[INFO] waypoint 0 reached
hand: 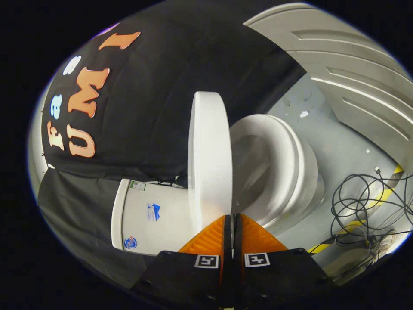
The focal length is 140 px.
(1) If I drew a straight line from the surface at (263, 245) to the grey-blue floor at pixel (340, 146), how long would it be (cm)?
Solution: 45.0cm
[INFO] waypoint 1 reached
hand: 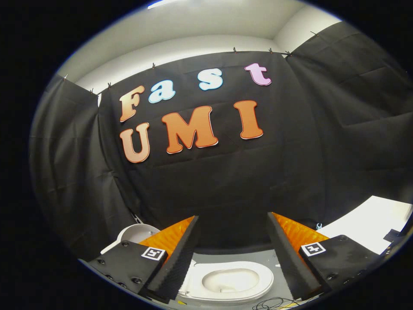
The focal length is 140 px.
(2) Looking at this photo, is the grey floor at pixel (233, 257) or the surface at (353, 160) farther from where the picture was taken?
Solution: The grey floor at pixel (233, 257)
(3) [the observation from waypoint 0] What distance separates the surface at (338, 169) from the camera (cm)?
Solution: 28.0cm
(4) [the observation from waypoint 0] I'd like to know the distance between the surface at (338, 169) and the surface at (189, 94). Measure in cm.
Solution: 83.7cm
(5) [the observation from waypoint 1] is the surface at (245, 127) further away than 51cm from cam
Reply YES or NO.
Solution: YES
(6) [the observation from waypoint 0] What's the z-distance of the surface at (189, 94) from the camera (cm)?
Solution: 76.7cm
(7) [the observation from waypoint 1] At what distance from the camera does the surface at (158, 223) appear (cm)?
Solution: 110.3cm
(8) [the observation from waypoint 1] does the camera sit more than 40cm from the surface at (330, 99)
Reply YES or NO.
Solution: YES
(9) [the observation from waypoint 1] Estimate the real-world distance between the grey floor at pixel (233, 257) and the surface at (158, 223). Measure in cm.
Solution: 77.3cm
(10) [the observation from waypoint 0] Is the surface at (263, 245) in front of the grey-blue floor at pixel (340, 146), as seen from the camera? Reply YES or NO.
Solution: YES
